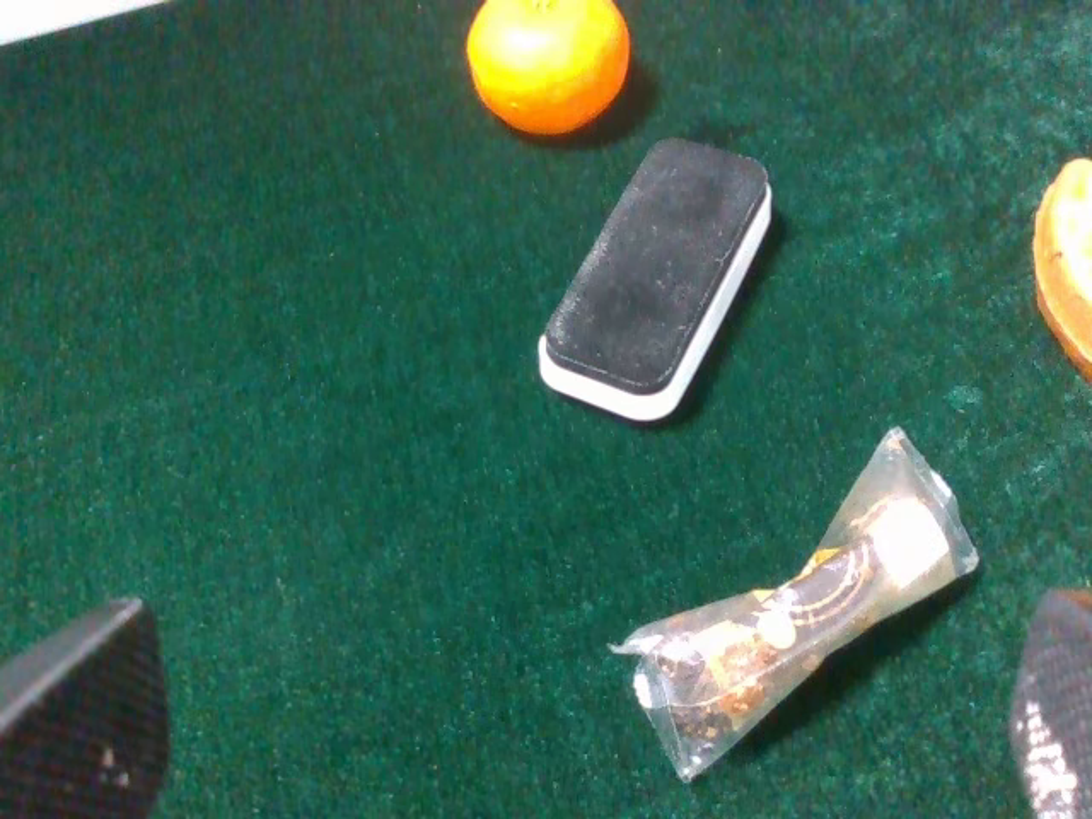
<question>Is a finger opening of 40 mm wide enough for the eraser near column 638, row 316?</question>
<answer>No.</answer>
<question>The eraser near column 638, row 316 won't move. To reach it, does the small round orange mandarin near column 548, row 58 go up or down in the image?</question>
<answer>down</answer>
